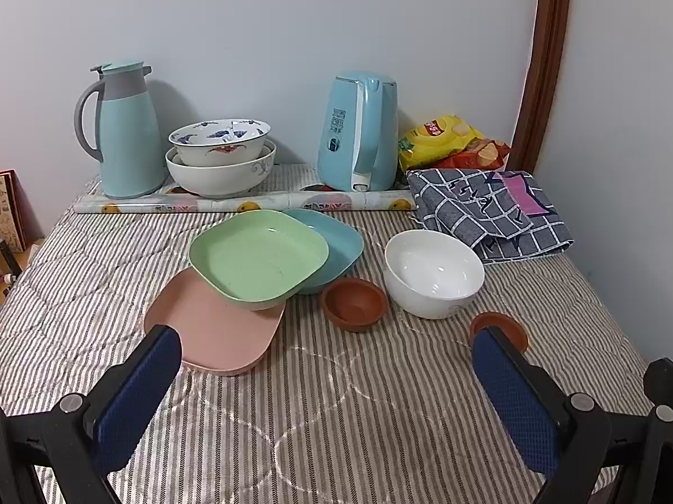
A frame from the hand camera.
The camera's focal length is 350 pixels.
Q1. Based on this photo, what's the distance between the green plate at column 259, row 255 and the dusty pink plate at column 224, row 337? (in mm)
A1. ~110mm

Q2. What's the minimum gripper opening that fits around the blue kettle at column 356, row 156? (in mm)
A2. ~130mm

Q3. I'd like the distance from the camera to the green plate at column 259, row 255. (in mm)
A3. ~411mm

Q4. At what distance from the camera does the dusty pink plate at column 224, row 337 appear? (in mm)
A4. ~342mm

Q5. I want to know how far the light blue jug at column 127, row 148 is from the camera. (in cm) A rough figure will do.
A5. ~52cm

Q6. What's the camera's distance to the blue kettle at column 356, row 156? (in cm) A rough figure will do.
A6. ~55cm

